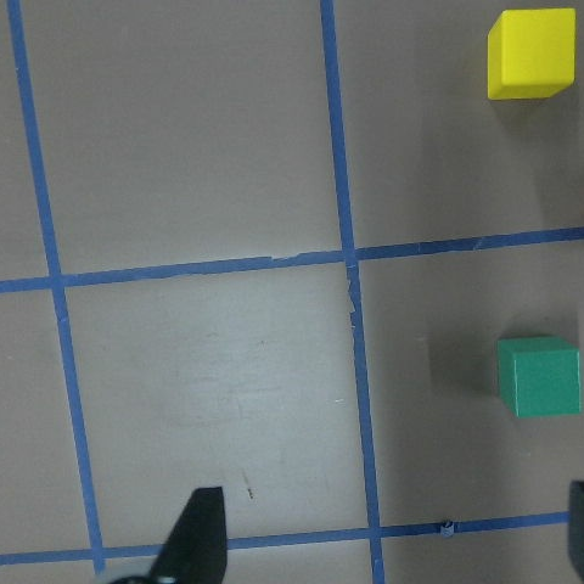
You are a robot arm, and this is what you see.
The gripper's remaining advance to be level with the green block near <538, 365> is 25.1 cm.
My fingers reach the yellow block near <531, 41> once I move 10.9 cm right, 20.2 cm up and 24.7 cm forward.
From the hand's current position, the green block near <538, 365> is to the right.
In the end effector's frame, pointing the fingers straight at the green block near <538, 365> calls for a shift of 12.4 cm right and 2.3 cm down.
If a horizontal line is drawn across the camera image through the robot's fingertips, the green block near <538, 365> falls above it.
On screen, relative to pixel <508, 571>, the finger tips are higher.
